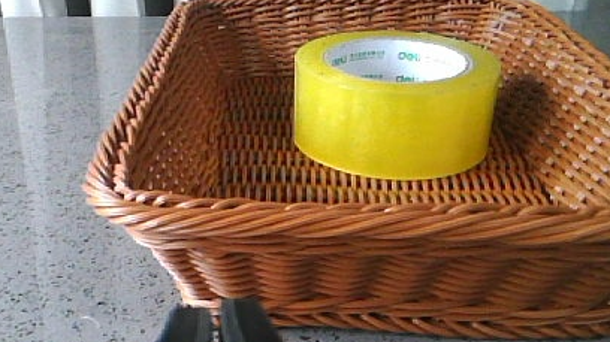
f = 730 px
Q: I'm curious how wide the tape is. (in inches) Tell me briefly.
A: Close to 4.2 inches.
